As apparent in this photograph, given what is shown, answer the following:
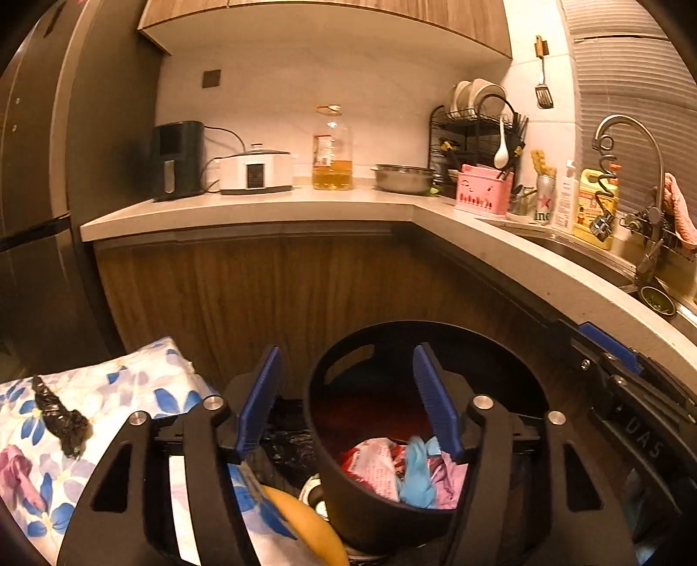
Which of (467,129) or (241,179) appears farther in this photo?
(467,129)

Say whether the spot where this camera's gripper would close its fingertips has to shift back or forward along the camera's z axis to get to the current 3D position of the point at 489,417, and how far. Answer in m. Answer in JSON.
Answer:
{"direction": "back", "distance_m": 0.061}

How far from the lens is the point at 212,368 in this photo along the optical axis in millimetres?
777

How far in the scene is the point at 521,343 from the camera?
35.5 cm

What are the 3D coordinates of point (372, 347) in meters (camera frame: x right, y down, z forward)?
(0.030, 0.073, 0.308)

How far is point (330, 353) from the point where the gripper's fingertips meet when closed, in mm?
127

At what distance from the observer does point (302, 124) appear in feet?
3.32

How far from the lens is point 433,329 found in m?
0.30

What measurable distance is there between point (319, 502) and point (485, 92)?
130.0 centimetres

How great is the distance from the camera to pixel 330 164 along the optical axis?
2.977ft

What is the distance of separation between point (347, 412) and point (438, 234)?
41.8cm

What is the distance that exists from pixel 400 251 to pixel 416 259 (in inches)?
2.06

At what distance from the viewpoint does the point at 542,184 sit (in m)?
0.70

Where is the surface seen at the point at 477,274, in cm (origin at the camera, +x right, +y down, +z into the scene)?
(24.9, -1.9, 47.0)

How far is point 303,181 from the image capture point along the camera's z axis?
1086 mm

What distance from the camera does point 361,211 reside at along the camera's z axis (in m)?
0.66

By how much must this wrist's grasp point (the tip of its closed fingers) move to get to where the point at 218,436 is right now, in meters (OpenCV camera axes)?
(-0.039, 0.012, -0.064)

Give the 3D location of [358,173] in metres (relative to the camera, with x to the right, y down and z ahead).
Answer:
(0.052, -0.504, 1.151)

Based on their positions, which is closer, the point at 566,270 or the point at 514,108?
the point at 566,270

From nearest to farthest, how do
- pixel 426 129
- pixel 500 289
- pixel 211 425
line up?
pixel 211 425
pixel 500 289
pixel 426 129

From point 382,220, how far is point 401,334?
17.77 inches

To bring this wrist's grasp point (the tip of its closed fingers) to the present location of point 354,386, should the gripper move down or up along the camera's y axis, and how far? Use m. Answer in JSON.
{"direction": "down", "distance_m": 0.084}

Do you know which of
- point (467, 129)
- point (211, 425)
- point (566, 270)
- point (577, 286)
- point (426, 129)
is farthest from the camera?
point (426, 129)

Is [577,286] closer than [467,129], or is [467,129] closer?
[577,286]

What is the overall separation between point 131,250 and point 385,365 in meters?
0.72

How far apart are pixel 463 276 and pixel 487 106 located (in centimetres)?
78.2

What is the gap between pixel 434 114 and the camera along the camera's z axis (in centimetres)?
107.4
